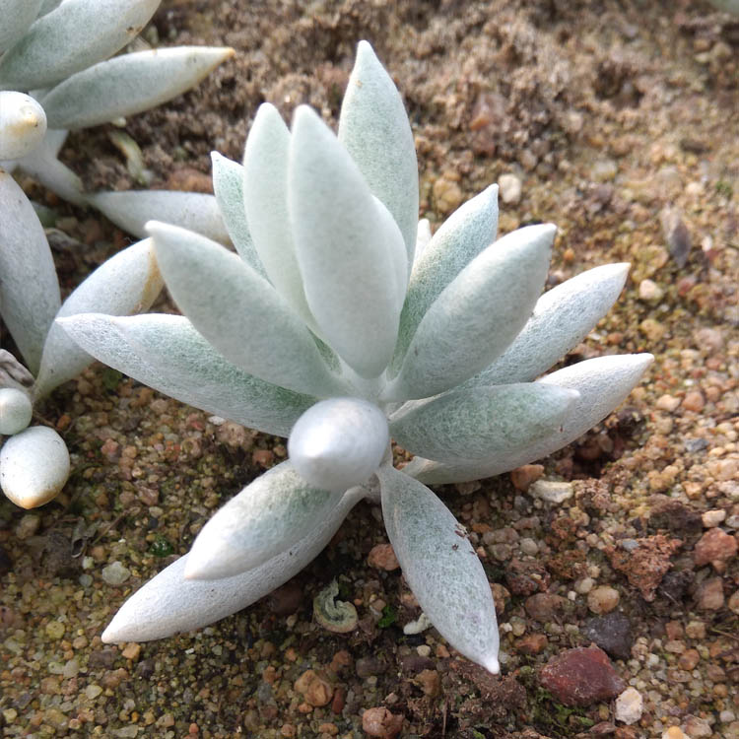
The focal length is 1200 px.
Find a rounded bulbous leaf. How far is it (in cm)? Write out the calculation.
Location: (258, 524)
Edges: (185, 571), (343, 491)
Span in the image = √((343 - 185)² + (571 - 491)²) = 177 px
Actual span ≈ 2.8 cm
Depth = focal length × actual span / span in the image = 1200 × 2.8 / 177 = 19.0 cm
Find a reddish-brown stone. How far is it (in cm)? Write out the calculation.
Location: (581, 677)
Edges: (539, 674), (623, 680)
Span in the image = √((623 - 539)² + (680 - 674)²) = 84 px
Actual span ≈ 1.6 cm
Depth = focal length × actual span / span in the image = 1200 × 1.6 / 84 = 22.9 cm
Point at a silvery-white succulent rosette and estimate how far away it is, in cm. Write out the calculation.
Location: (357, 363)
Edges: (293, 574), (371, 52)
Span in the image = √((371 - 293)² + (574 - 52)²) = 528 px
Actual span ≈ 8.9 cm
Depth = focal length × actual span / span in the image = 1200 × 8.9 / 528 = 20.2 cm
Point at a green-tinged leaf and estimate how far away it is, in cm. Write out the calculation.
Location: (343, 247)
Edges: (303, 105), (378, 373)
Span in the image = √((378 - 303)² + (373 - 105)²) = 278 px
Actual span ≈ 4.3 cm
Depth = focal length × actual span / span in the image = 1200 × 4.3 / 278 = 18.6 cm
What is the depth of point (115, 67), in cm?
28.4
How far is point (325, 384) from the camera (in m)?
0.21
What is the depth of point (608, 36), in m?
0.34
